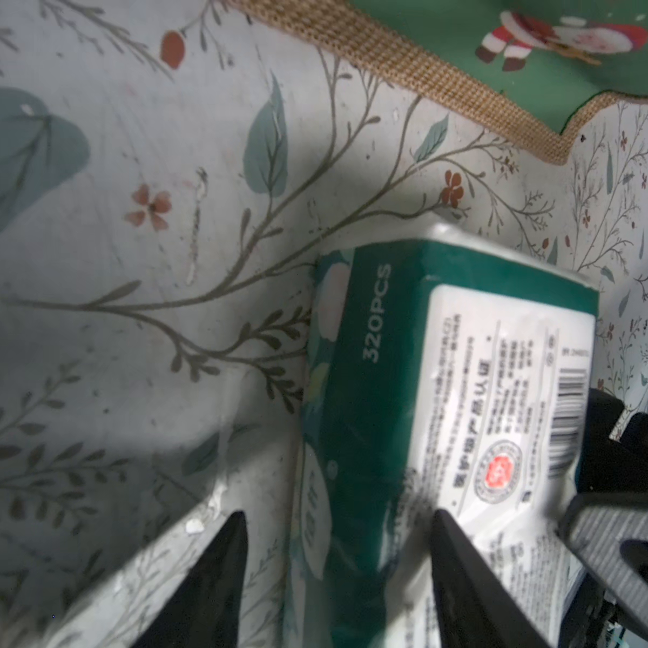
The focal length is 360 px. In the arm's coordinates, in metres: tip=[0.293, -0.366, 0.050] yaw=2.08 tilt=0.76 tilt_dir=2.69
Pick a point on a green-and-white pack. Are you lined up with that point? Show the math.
Green-and-white pack: at (453, 329)
Going straight down, the gripper lands at: (336, 529)
Offset right in the image: about 0.015 m
Offset up in the image: about 0.050 m
Image right, in the arm's axes = (cos(yaw), sin(yaw)) = (cos(2.08), sin(2.08)) = (-0.487, 0.873)
Image up, in the arm's axes = (-sin(yaw), cos(yaw)) = (-0.873, -0.487)
Move = offset right * image right + offset up * image up = 0.015 * (-0.487, 0.873) + 0.050 * (-0.873, -0.487) = (-0.051, -0.011) m
Goal = tip + move = (0.293, -0.366) + (-0.051, -0.011) = (0.242, -0.377) m
Length of the move = sqrt((-0.051)^2 + (-0.011)^2) = 0.052 m
Lined up (within 0.02 m)? 0.052 >= 0.02, so no
